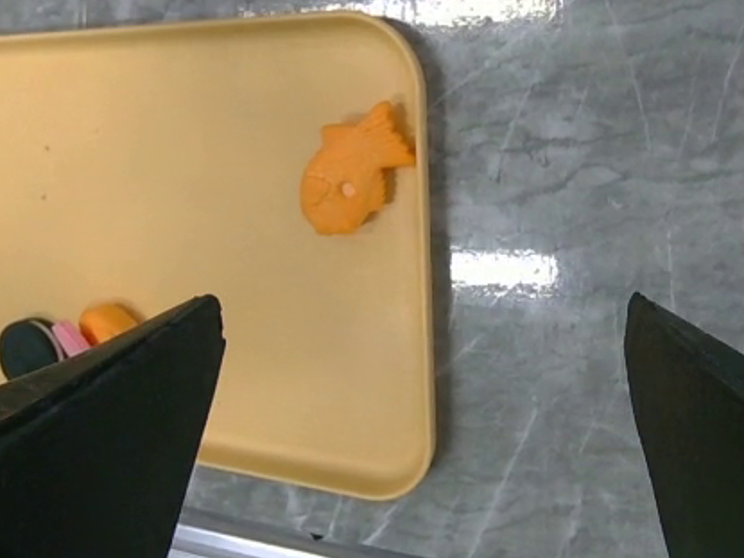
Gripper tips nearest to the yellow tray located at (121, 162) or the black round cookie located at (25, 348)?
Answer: From the fingertips, the nearer of the yellow tray located at (121, 162) and the black round cookie located at (25, 348) is the yellow tray.
